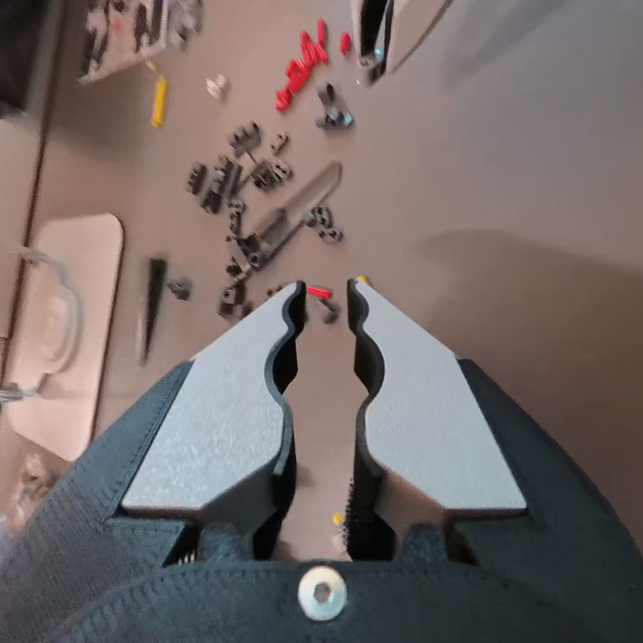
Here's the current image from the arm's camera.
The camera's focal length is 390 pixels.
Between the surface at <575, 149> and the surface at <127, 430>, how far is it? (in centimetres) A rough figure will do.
20 cm
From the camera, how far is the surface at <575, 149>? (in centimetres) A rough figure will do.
17 cm
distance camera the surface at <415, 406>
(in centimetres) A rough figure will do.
8 cm
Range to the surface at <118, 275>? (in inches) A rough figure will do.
14 in
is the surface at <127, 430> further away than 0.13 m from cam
No
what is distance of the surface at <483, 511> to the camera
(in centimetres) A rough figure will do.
6 cm
